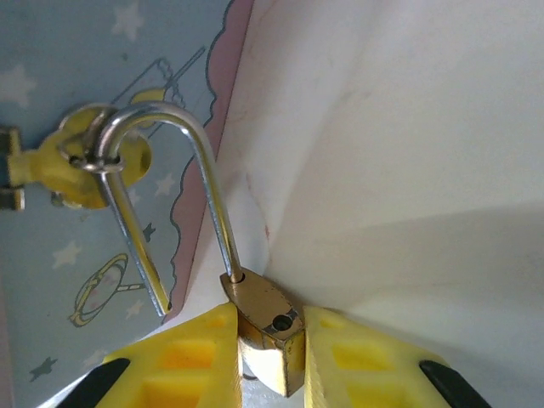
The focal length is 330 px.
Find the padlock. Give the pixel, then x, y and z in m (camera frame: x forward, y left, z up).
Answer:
(259, 304), at (0.087, 0.003, -0.027)

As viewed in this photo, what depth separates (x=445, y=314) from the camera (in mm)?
78

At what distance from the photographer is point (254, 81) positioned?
3.60 inches

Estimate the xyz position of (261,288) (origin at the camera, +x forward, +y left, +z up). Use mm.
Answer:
(93, 2, -24)

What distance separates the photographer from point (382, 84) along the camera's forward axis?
0.073 metres

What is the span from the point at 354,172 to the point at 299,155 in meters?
0.016

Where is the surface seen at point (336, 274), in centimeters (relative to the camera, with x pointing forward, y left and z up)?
(9.2, -1.8, -2.0)

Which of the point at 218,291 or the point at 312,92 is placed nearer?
the point at 312,92

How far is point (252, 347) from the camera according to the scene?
0.086m

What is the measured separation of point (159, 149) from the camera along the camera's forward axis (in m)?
0.080

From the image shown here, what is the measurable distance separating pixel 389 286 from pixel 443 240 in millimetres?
18

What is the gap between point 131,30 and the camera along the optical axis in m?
0.062

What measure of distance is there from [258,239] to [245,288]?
0.017 m

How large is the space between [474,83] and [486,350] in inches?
2.30

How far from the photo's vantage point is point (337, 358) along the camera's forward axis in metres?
0.072

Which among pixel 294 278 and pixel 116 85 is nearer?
pixel 116 85

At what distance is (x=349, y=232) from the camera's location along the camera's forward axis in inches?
3.40

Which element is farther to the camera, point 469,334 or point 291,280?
point 291,280
